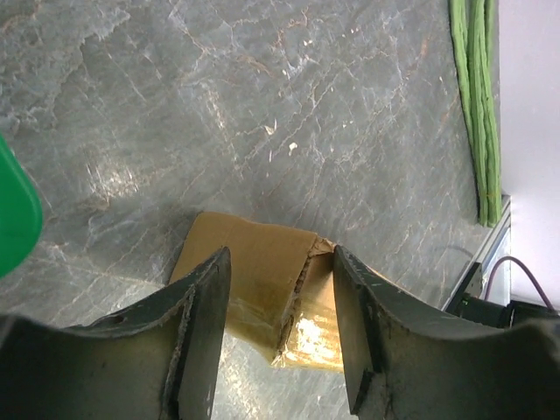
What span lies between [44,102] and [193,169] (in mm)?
77

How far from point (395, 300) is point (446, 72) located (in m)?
0.421

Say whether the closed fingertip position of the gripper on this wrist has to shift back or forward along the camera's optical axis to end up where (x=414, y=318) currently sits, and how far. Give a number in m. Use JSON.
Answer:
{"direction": "back", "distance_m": 0.076}

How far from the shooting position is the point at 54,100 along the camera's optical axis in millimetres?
148

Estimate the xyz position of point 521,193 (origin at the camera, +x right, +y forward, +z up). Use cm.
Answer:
(48.2, 69.4, 3.5)

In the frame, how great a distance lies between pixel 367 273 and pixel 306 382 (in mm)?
234

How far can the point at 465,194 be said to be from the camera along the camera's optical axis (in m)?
0.526

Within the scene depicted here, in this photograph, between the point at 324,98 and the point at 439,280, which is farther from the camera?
the point at 439,280

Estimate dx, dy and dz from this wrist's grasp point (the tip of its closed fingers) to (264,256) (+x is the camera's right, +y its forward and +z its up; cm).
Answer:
(-0.7, 0.6, -0.1)

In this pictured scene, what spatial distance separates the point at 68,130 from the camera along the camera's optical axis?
15.3 centimetres

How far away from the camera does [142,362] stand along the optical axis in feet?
0.187

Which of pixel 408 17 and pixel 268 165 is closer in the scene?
pixel 268 165

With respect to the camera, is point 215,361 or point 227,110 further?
point 227,110

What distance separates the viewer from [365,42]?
11.73 inches

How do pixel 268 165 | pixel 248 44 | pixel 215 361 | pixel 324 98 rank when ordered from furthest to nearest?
pixel 324 98 > pixel 268 165 > pixel 248 44 > pixel 215 361

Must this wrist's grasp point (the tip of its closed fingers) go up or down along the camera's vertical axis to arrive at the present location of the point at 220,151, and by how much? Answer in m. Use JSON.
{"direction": "up", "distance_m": 0.056}

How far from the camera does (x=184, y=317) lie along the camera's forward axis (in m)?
0.081

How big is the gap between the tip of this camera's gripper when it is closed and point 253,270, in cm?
1.5

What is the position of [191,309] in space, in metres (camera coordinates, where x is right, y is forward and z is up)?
(-0.024, 0.087, -0.025)

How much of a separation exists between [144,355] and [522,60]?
2.331ft

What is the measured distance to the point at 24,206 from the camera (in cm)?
9.5

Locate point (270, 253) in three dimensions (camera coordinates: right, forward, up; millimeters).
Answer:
(-7, 154, -19)

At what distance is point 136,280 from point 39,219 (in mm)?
93

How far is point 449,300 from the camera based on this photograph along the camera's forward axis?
53.6 centimetres

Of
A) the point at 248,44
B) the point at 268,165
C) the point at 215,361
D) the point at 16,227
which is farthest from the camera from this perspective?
the point at 268,165

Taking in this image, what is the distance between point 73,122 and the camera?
15.4cm

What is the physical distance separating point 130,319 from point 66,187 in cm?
11.0
